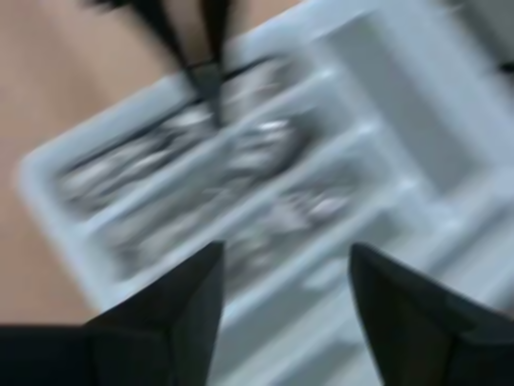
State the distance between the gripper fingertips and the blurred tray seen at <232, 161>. 19.2 cm.
